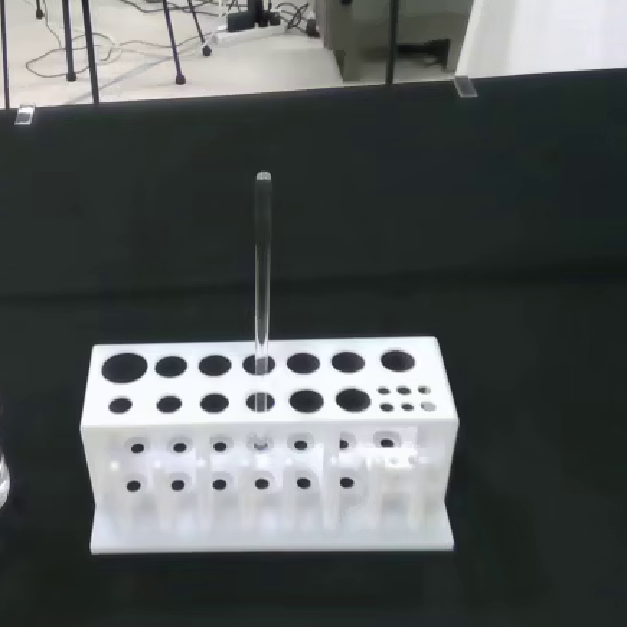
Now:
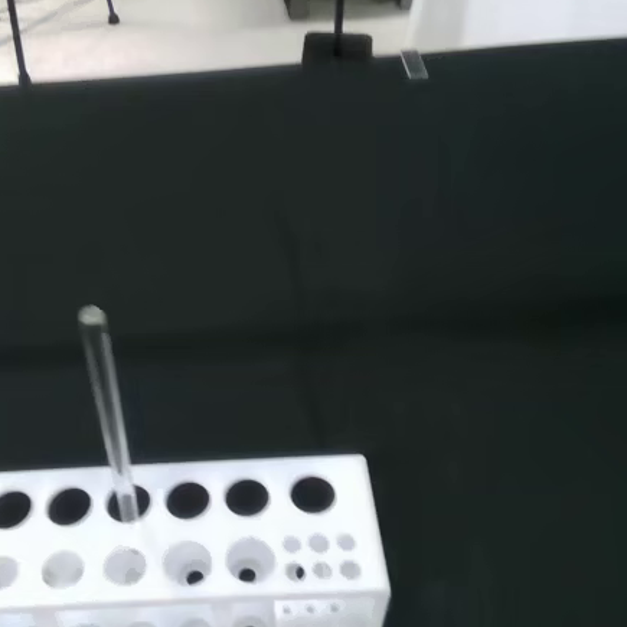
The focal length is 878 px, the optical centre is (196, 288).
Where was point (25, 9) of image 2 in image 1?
[100, 70]
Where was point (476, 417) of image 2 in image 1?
[522, 341]
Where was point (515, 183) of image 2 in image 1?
[554, 176]
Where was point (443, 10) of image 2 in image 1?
[489, 62]
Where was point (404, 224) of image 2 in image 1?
[461, 205]
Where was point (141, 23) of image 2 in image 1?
[206, 83]
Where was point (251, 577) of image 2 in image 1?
[353, 411]
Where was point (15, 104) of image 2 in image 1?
[132, 116]
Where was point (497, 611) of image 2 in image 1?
[540, 471]
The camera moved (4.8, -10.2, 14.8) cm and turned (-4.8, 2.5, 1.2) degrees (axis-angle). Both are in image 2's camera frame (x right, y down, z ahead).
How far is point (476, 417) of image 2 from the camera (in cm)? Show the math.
Same point in image 1: (522, 341)
Lens distortion: small
With the camera's turn undone = (522, 341) rotated by (4.8, -2.5, -1.2) degrees = (479, 261)
Parallax in y = 261 − 417 = -156 px
Pixels from centre = 261 − 288 = -27 px
Depth = (focal length × move down − pixels from centre × move ahead) ÷ parallax = (878 × (-10.2) − (-27) × 14.8) ÷ (-156) = (-8955.6 − (-399.6)) ÷ (-156) = -8556 ÷ (-156) = 54.8 cm
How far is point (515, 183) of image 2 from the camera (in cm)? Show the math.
Same point in image 1: (554, 176)
Lens distortion: small
With the camera's turn undone = (554, 176) rotated by (4.8, -2.5, -1.2) degrees = (512, 96)
Parallax in y = 96 − 183 = -87 px
Pixels from centre = 96 − 288 = -192 px
Depth = (focal length × move down − pixels from centre × move ahead) ÷ parallax = (878 × (-10.2) − (-192) × 14.8) ÷ (-87) = (-8955.6 − (-2841.6)) ÷ (-87) = -6114 ÷ (-87) = 70.3 cm
